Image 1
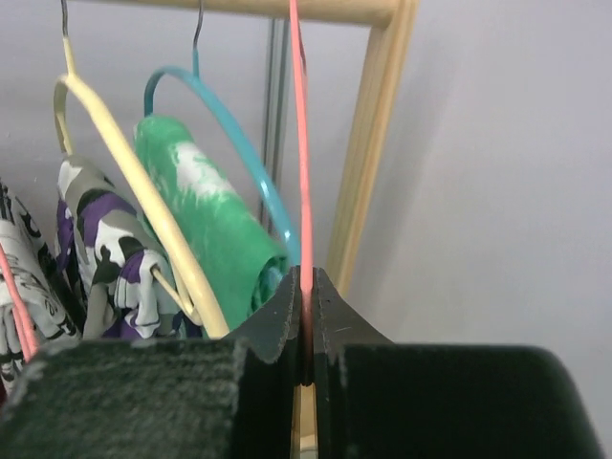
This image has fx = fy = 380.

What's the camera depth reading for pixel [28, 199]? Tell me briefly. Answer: 0.502 meters from the camera.
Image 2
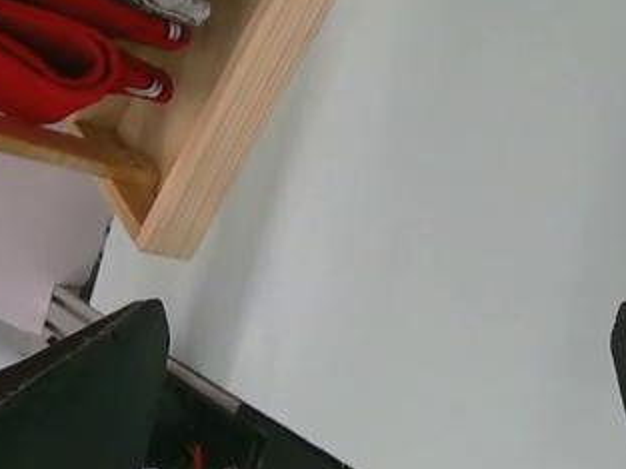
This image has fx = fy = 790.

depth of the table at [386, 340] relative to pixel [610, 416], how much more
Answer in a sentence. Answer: My estimate is 0.129 meters.
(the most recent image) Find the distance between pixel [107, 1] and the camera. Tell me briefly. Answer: Looks like 0.590 meters.
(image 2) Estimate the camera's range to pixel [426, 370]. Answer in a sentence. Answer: The camera is 0.508 meters from pixel [426, 370].
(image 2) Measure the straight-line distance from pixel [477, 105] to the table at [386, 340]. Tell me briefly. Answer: About 0.172 meters apart.
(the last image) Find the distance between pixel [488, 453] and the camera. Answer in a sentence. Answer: That's 0.461 meters.
